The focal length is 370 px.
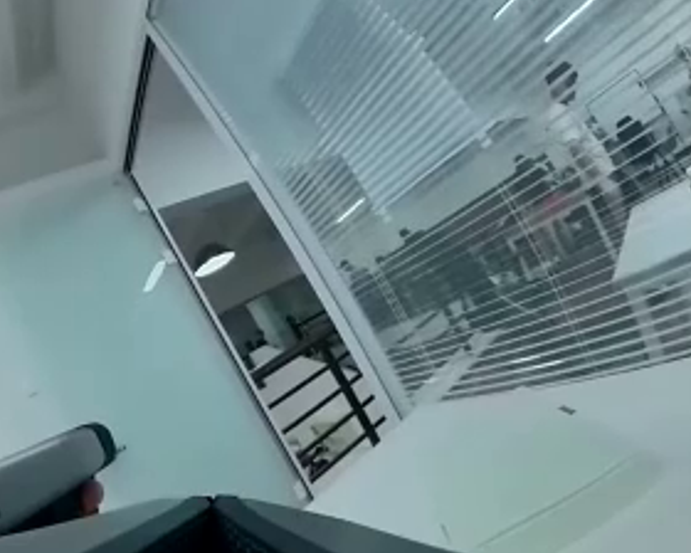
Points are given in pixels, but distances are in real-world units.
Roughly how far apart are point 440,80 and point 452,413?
68.1 centimetres

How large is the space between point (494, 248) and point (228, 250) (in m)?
3.60

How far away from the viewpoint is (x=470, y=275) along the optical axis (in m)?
0.80

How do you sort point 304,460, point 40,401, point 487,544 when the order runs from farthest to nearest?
point 304,460
point 40,401
point 487,544

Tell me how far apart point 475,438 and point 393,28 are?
2.534ft

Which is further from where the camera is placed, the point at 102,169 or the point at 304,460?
the point at 304,460

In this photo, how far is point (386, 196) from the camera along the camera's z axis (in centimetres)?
85.6

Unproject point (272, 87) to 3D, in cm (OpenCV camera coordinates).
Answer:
(-16.4, -49.1, 91.5)

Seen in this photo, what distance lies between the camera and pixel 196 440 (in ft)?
4.93

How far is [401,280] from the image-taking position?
920 millimetres

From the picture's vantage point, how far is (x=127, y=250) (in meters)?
1.65

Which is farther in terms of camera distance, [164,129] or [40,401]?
[164,129]

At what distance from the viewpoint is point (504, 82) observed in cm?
61.2

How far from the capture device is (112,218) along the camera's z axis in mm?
1665

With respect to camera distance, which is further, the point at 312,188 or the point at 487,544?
the point at 312,188

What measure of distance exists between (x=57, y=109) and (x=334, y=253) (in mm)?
2413

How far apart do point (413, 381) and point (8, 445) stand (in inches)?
63.79

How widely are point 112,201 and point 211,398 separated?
1.18 m

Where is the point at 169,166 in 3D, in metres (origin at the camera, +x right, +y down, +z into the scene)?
(-1.006, -0.682, 2.011)

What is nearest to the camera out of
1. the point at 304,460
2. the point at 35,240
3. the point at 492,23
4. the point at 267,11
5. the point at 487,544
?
the point at 487,544

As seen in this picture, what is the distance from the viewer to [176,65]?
1092 millimetres

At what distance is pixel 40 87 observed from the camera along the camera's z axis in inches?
71.00

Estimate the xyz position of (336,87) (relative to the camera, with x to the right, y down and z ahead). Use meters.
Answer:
(-0.002, -0.418, 0.811)
